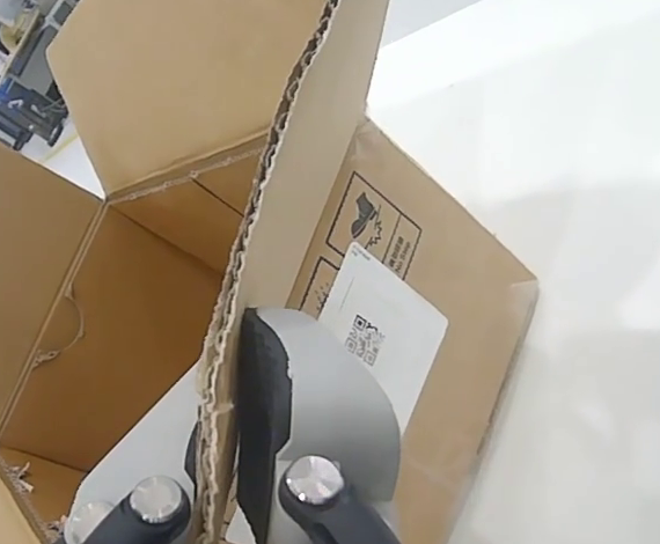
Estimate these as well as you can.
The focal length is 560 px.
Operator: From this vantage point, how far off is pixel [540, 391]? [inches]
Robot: Around 11.9 in
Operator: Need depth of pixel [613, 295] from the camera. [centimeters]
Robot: Around 30.7 cm
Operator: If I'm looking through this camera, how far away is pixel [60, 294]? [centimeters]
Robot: Around 42.3 cm
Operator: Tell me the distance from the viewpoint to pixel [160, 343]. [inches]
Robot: Around 18.9 in
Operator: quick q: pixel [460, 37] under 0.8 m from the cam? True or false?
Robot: True
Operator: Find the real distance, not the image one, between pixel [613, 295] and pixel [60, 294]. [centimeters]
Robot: Around 38.0 cm
